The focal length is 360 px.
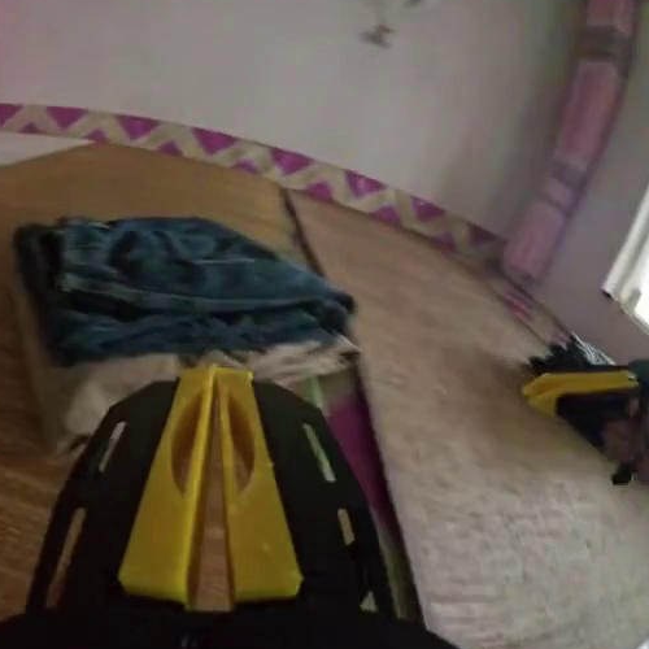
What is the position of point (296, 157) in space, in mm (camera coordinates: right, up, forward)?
(-103, 834, 1761)

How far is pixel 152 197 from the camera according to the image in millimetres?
887

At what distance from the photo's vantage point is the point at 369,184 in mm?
1902

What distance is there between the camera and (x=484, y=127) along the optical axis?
6.056 ft

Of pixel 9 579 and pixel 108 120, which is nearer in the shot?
pixel 9 579

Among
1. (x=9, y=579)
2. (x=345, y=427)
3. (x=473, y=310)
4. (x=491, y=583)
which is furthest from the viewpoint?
(x=473, y=310)

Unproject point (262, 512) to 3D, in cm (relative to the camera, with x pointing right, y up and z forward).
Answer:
(-1.1, -3.9, 7.0)

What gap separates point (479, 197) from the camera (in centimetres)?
203.2

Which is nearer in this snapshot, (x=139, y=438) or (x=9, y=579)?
(x=139, y=438)

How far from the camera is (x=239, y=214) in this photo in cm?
102.3

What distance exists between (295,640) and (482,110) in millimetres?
2319

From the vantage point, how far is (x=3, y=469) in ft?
0.61

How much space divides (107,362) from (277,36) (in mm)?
1838

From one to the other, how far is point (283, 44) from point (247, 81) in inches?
10.11

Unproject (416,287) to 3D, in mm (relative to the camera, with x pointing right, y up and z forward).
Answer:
(268, 108, 1075)

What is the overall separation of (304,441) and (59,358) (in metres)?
0.29

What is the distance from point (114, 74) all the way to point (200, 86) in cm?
42.1

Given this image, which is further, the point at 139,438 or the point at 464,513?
the point at 464,513

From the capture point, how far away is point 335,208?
170.9cm

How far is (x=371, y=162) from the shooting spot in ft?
6.06

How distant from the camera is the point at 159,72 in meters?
1.40

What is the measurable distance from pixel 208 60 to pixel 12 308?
1668 millimetres

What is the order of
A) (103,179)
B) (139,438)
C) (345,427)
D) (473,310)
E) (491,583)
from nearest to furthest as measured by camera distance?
(139,438), (491,583), (345,427), (103,179), (473,310)
